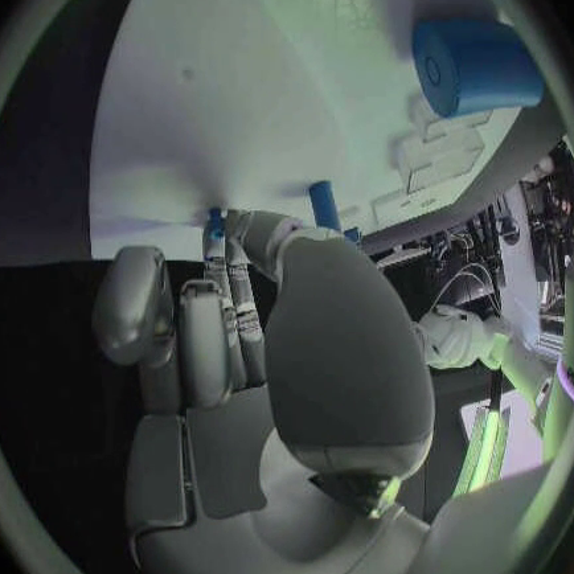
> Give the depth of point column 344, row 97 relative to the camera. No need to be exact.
6 cm
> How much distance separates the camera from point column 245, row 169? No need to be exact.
9 cm
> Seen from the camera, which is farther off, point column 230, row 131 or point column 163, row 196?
point column 163, row 196
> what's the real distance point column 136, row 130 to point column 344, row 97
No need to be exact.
9 cm
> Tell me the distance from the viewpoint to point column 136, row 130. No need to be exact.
4 cm
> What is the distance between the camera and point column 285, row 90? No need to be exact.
5 cm
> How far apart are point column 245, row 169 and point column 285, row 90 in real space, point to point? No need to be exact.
5 cm
